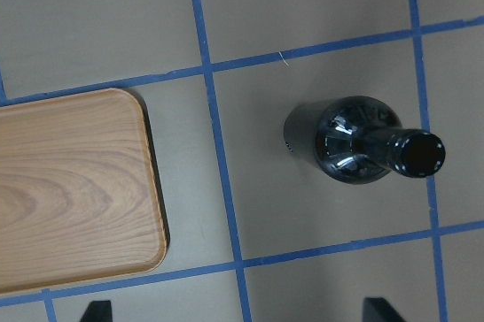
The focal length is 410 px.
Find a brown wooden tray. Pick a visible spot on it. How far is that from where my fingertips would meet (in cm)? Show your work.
Where the fingertips would meet: at (234, 309), depth ≈ 16.0 cm
Brown wooden tray: at (37, 196), depth ≈ 49.6 cm
Ahead = object depth - fingertip depth = 49.6 - 16.0 = 33.6 cm
Right of the fingertips ≈ -21.1 cm
Down from the fingertips ≈ -1.6 cm
Straight-line distance = √(ahead² + right² + down²) = √(33.6² + (-21.1)² + (-1.6)²) = 39.7 cm
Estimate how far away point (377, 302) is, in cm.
13.9
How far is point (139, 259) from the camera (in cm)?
50.4
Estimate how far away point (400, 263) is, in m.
0.505
